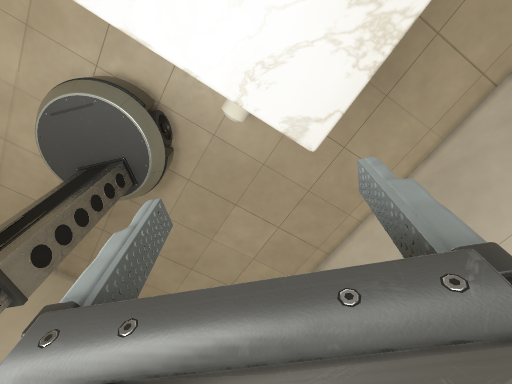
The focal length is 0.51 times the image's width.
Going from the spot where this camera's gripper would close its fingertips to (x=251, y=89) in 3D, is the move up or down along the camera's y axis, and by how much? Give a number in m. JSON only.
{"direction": "up", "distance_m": 0.185}

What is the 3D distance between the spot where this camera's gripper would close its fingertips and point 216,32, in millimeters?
393

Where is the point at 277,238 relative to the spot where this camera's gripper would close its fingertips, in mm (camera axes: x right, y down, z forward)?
(132, 288, 1513)

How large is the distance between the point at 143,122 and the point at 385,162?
1200mm

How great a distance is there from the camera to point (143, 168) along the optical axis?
46.12 inches

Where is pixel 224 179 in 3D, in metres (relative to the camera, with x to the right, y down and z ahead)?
(-0.174, -0.069, 1.476)

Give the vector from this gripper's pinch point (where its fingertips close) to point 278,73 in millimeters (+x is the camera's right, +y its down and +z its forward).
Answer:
(38, -208, 313)

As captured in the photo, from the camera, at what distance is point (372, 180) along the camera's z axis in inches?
4.83

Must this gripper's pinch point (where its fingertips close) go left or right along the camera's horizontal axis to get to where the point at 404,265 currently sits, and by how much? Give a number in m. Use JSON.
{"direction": "right", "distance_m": 0.032}

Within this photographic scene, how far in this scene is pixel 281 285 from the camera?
0.06m

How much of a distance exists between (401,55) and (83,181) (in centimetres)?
141.8

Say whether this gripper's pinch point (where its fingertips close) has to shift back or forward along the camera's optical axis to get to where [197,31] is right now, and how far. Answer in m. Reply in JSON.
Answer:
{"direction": "forward", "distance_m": 0.285}

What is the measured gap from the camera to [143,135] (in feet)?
3.62

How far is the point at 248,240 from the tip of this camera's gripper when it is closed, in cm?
155.4

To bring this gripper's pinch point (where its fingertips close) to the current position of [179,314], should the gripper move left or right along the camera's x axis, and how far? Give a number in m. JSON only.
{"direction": "left", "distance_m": 0.019}

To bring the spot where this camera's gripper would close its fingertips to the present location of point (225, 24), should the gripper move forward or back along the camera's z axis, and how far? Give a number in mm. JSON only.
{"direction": "forward", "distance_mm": 280}

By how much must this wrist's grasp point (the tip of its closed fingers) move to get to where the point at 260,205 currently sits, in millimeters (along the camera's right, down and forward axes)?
(25, 77, 1400)

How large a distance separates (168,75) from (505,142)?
1.45 metres

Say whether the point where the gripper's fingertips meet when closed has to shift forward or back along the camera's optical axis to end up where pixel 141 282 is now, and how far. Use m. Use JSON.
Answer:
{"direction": "back", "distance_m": 0.032}

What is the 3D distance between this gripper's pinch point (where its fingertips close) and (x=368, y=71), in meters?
0.42
